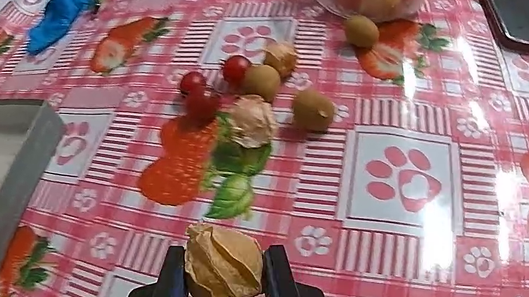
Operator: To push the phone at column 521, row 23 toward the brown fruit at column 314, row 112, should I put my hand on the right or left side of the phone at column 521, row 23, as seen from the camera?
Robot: right
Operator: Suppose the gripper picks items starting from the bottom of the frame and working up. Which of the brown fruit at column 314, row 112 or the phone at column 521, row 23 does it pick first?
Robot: the brown fruit
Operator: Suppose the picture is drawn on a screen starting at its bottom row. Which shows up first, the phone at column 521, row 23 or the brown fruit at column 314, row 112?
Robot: the brown fruit
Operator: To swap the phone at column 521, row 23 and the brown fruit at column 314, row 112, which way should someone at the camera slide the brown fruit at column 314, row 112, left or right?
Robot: right
